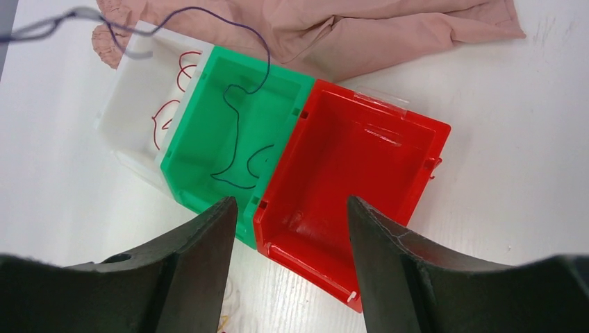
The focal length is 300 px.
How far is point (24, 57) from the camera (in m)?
0.550
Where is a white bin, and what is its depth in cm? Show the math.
Location: (144, 88)
Edge pixels: (129, 168), (170, 31)
Size in pixels = sqrt((170 - 129)^2 + (168 - 31)^2) = 143 px
Actual size ≈ 17.6 cm
Distance from the camera = focal length * actual size / size in pixels = 300 * 17.6 / 143 = 36.9 cm
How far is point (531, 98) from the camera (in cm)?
28.0
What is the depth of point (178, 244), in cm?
8.6
